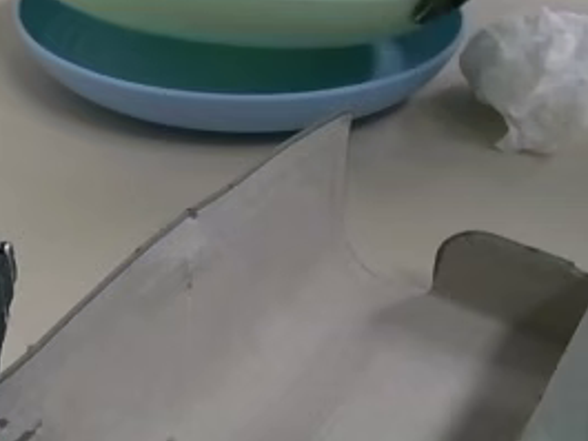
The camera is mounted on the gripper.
Of the point at (427, 118) and the point at (380, 337), the more distant from the viewpoint is the point at (427, 118).
Straight-line distance, the point at (380, 337) to the point at (578, 52): 148 millimeters.
The depth of the point at (61, 65) is 315 millimeters.
Relative to the camera, the point at (216, 134) sits at a depth of 316 millimeters.
The image puts the point at (578, 52) at a depth of 315 millimeters.
Comparing how far the point at (316, 213) and the point at (116, 145) are from the camera, the farther is the point at (116, 145).
